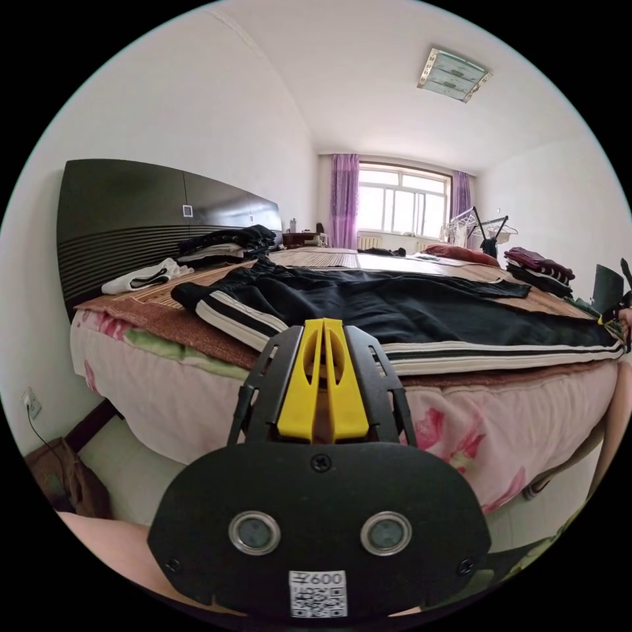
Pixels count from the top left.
Based on this photo, what's the distance between the surface at (399, 183) and the surface at (473, 309)?
(A) 10.79 m (B) 33.82 m (C) 19.10 m (D) 6.10 m

D

From this vantage point, how far off is the surface at (328, 257)?
(A) 1.22 m (B) 0.84 m

A

Camera-to-surface at (305, 180) range?
(A) 3.67 m (B) 1.92 m

A

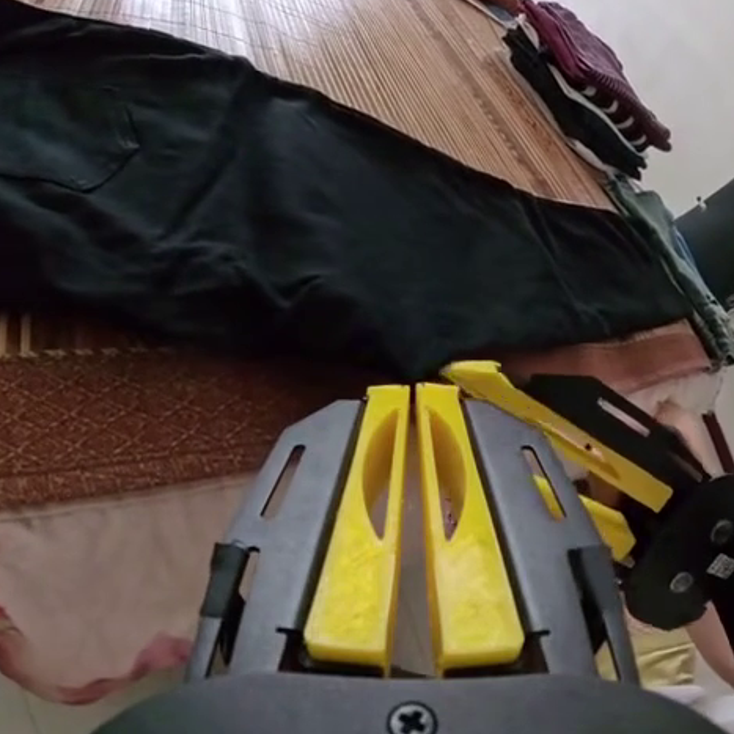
Based on this photo, what's the distance between the surface at (690, 283) and the surface at (588, 140)?
(A) 0.49 m (B) 0.23 m (C) 0.11 m

A

From this vantage point, how far off is the surface at (610, 271)?
(A) 1.43 m (B) 2.70 m (C) 0.76 m

C

Camera-to-surface at (604, 337) range?
(A) 1.85 m (B) 0.64 m (C) 1.09 m

B

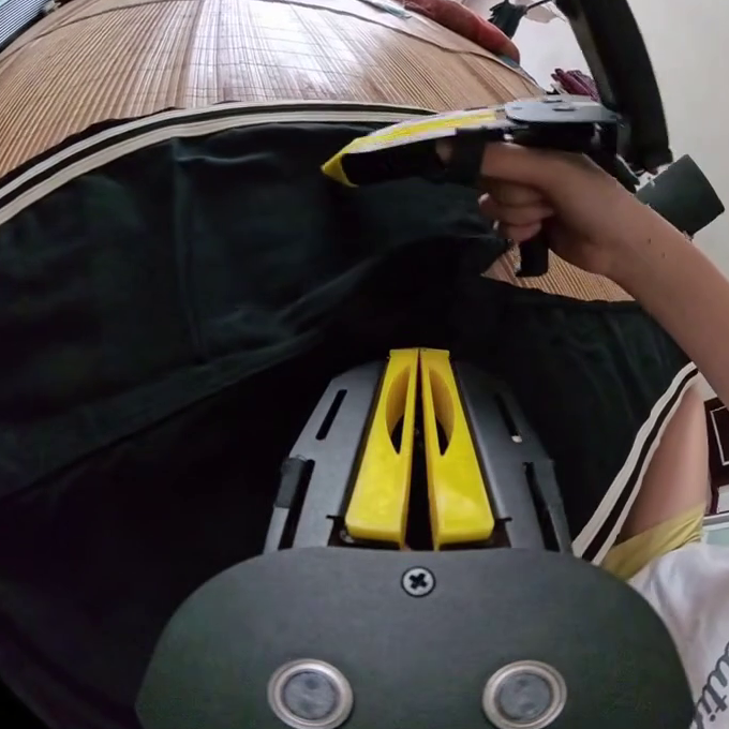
Based on this photo, what's the distance between the surface at (220, 490) and the surface at (323, 335)?
(A) 0.07 m (B) 0.22 m (C) 0.12 m

C

From this vantage point, how far off is the surface at (186, 322)?
(A) 1.34 m (B) 0.20 m (C) 0.37 m (D) 0.71 m

B

Camera-to-surface at (301, 262) range?
(A) 0.17 m (B) 0.24 m

B

